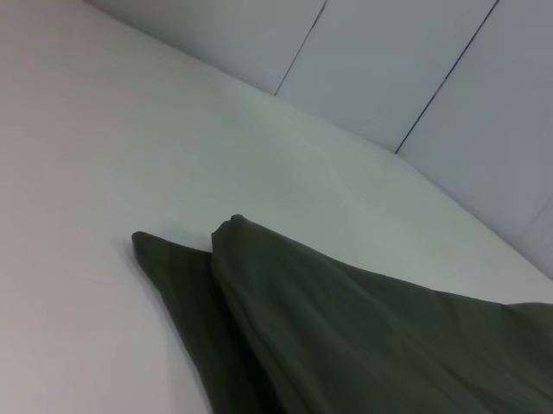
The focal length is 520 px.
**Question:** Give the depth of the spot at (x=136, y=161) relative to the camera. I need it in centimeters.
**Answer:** 42.1 centimeters

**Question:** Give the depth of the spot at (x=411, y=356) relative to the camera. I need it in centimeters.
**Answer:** 37.3 centimeters

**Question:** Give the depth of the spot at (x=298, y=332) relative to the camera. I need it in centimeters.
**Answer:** 31.7 centimeters

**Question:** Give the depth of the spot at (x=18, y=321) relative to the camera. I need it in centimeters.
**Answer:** 21.5 centimeters

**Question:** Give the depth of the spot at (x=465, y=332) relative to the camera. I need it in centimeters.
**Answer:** 47.1 centimeters

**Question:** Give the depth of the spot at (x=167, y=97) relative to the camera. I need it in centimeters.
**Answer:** 64.4 centimeters

